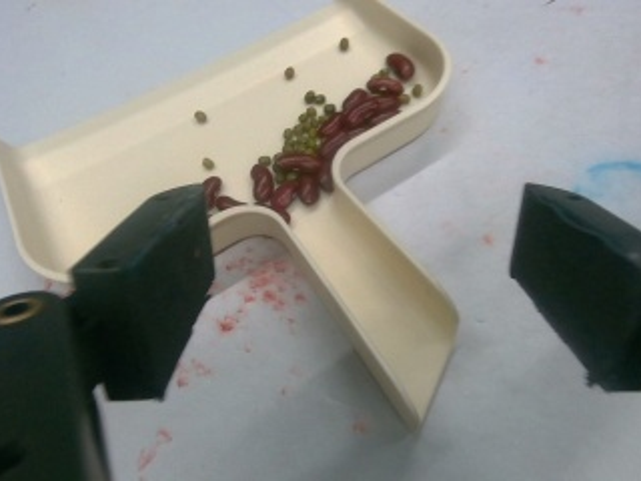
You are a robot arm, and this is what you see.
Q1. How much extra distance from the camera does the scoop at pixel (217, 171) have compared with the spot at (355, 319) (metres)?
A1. 0.046

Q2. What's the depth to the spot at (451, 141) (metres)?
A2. 0.174

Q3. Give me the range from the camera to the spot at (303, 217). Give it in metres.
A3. 0.163

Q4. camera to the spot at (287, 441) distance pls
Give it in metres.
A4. 0.124

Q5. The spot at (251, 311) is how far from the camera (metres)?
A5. 0.147

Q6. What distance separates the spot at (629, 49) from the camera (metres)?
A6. 0.188

